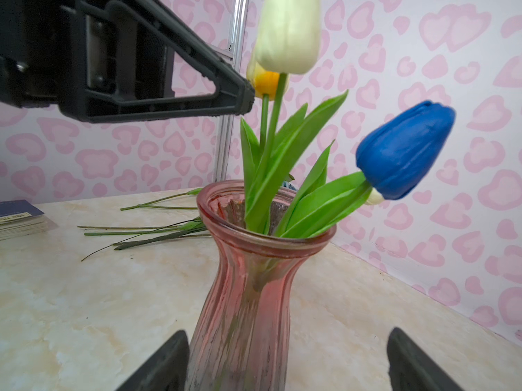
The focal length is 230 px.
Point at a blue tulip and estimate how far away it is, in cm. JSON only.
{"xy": [398, 151], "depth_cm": 10.2}
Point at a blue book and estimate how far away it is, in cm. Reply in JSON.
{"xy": [23, 219], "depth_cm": 39.6}
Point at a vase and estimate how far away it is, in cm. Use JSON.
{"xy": [238, 346], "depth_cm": 17.0}
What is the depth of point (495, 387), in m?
0.342
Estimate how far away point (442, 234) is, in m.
0.516
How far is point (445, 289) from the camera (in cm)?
52.7
